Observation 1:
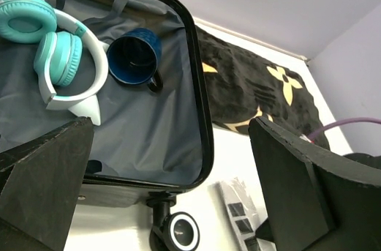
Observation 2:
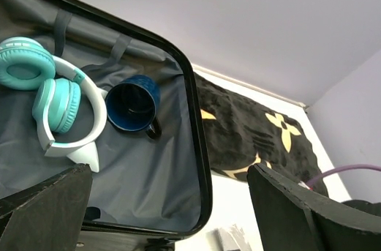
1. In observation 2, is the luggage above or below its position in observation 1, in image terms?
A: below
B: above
A
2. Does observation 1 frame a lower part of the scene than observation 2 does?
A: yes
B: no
A
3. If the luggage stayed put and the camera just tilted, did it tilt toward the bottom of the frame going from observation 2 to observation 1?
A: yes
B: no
A
